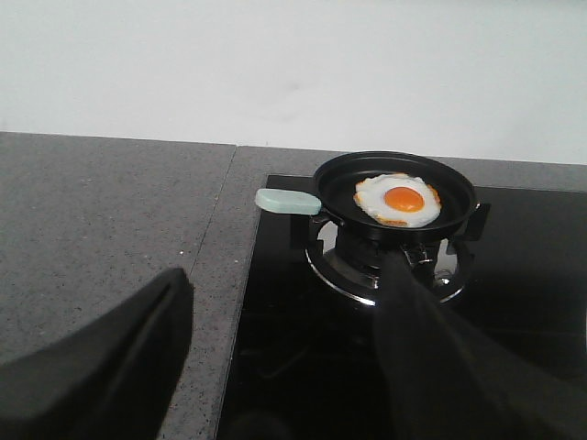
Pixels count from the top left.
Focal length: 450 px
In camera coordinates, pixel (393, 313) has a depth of 111 mm.
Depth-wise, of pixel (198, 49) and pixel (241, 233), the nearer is pixel (241, 233).
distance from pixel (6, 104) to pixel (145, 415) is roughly 795 mm
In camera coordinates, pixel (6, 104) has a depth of 727 mm.
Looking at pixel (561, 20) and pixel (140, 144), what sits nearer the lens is pixel (561, 20).
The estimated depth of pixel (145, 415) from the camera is 89 mm.
